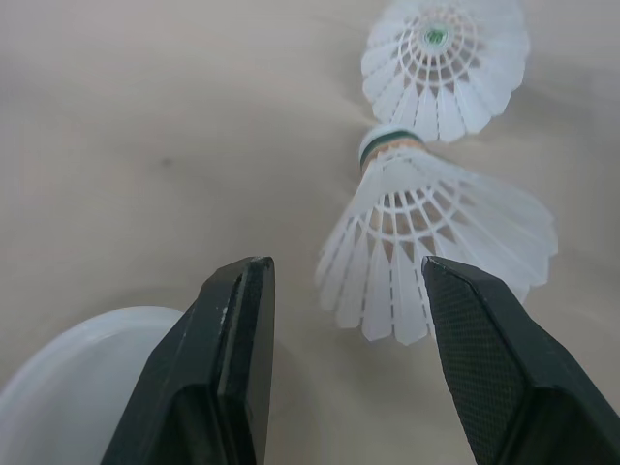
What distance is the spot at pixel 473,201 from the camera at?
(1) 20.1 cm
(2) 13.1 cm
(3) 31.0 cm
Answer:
(2) 13.1 cm
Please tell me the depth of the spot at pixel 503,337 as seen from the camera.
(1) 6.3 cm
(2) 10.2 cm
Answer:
(1) 6.3 cm
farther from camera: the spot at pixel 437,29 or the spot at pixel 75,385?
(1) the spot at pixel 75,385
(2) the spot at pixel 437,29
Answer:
(2) the spot at pixel 437,29
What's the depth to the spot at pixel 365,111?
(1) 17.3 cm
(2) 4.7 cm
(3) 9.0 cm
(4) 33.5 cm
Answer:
(1) 17.3 cm
